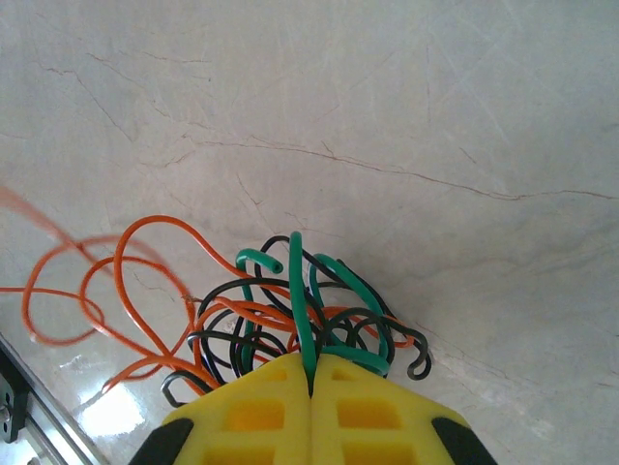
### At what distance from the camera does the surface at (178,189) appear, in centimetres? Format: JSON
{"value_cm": 17.8}

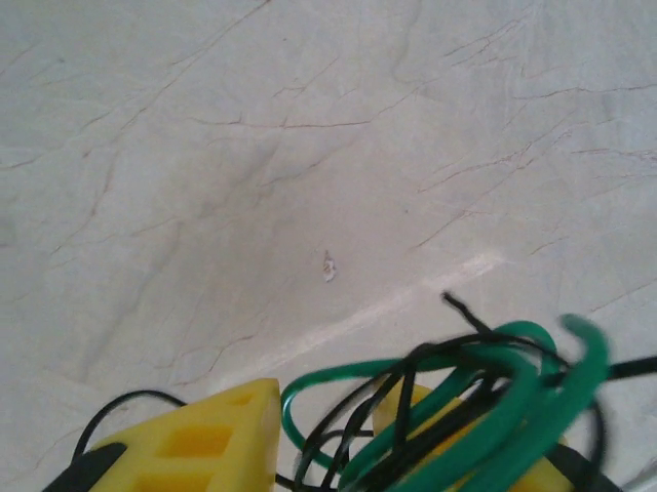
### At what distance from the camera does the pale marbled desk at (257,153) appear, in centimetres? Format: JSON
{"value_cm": 13.6}

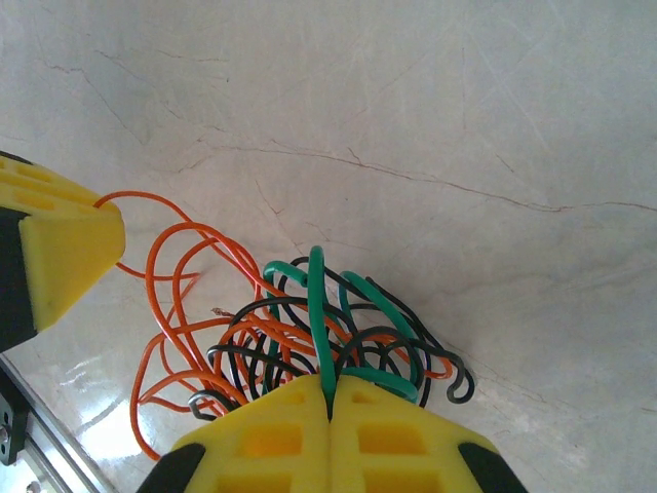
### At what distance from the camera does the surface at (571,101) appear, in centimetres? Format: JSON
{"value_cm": 10.1}

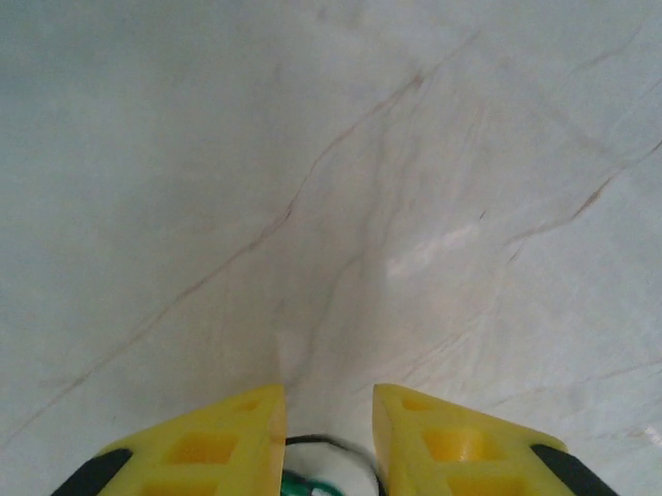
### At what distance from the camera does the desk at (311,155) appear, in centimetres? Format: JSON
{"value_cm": 8.0}

